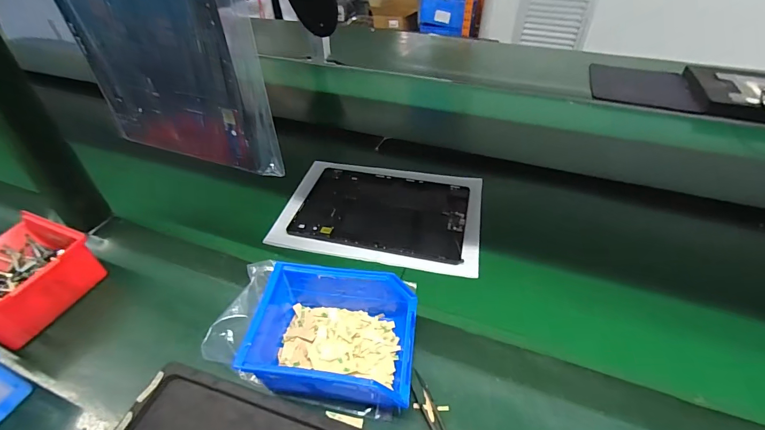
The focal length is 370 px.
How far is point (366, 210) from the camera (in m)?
0.53
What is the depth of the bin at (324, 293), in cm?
35.1
